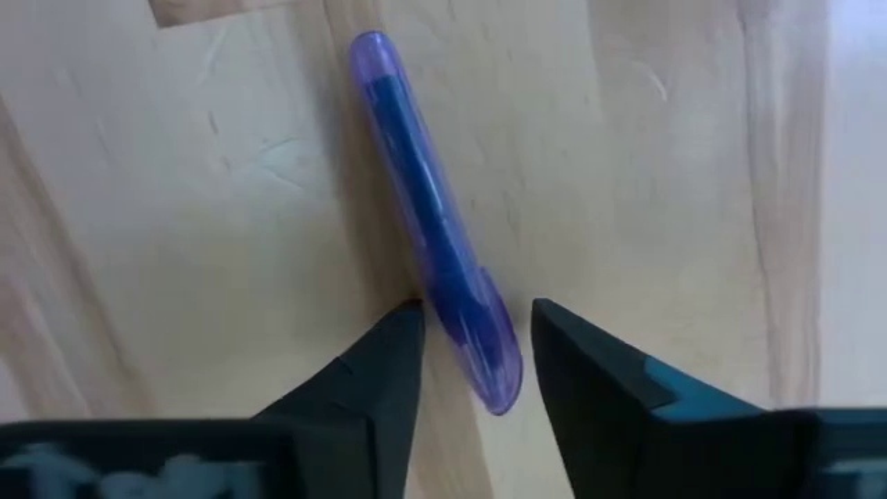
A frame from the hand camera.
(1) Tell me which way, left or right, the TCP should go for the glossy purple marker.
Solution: Left.
